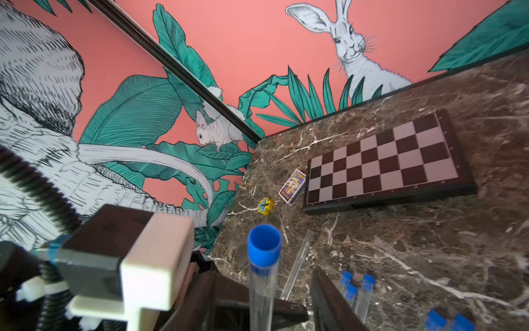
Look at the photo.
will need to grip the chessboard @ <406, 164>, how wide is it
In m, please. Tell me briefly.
The width across the chessboard @ <406, 164> works out to 0.144 metres.
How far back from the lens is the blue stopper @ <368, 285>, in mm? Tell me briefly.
The distance from the camera to the blue stopper @ <368, 285> is 291 millimetres.
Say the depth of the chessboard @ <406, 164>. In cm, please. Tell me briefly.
Seen from the camera, the chessboard @ <406, 164> lies at a depth of 31.9 centimetres.
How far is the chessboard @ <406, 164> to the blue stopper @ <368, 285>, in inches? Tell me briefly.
The direct distance between the chessboard @ <406, 164> and the blue stopper @ <368, 285> works out to 7.8 inches.
